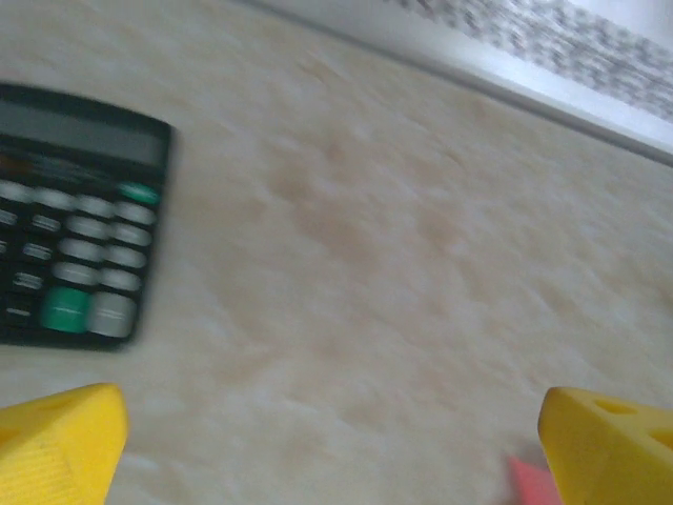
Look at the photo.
is the calculator seen at 74,264 further away than 400 mm from cam Answer: nope
Say the depth of pixel 179,228. Answer: 281 mm
I need the actual distance from pixel 435,332 to the calculator seen at 74,264, not the on-screen one. Answer: 245 mm
